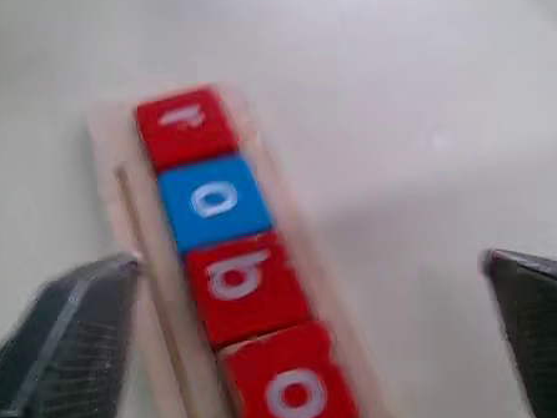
Question: At what distance from the camera does the point at <135, 122> appear? Answer in a sentence.
Answer: The photo places the point at <135, 122> at a depth of 6.6 inches.

Question: Would the point at <124, 207> be more than 10 inches from the camera in this shot? Reply YES or NO.
Answer: NO

Question: Which one is more in the foreground, the point at <207, 359> or the point at <128, 227>? Answer in a sentence.
Answer: Of the point at <207, 359> and the point at <128, 227>, the shallower in depth is the point at <207, 359>.

